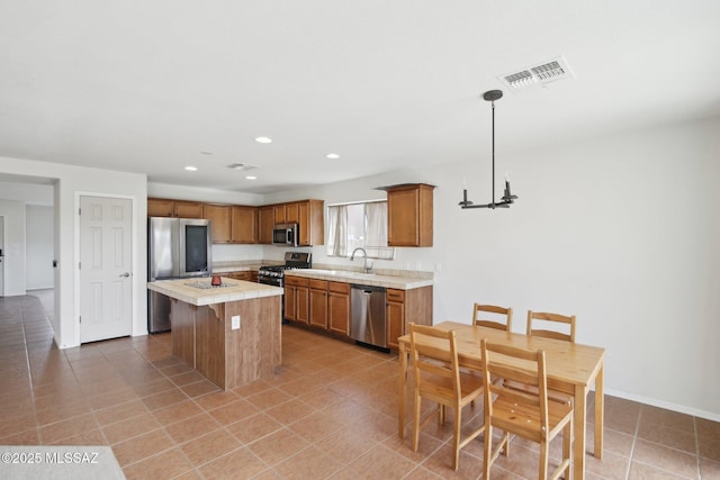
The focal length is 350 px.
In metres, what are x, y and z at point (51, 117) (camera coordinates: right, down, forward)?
(-2.45, -0.97, 2.80)

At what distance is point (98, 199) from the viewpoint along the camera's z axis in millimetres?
4824

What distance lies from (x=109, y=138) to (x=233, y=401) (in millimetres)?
2742

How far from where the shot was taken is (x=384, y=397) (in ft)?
10.6

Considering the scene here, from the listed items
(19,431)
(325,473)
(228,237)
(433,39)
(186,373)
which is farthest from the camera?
(228,237)

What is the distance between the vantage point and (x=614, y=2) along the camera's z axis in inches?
57.5

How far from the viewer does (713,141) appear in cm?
282

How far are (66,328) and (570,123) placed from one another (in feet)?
20.3

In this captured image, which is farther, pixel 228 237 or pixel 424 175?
pixel 228 237

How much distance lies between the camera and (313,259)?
6.46 metres

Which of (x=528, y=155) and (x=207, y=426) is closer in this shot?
(x=207, y=426)

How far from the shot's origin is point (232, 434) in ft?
8.54

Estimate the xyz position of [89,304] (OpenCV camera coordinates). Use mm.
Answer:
(-3660, 867, 4766)

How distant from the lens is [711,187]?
2.83 metres

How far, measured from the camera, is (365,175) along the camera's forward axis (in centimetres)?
538

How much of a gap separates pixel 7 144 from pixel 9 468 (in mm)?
3096

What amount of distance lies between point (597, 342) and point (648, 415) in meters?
0.66

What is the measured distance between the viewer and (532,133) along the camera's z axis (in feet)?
10.6

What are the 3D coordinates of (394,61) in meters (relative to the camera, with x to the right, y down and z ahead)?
(0.19, -0.98, 1.94)

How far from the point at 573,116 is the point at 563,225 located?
3.91 feet

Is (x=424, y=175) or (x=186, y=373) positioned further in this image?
(x=424, y=175)

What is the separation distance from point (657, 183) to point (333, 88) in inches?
114

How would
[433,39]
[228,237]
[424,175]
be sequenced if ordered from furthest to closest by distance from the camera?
[228,237] → [424,175] → [433,39]
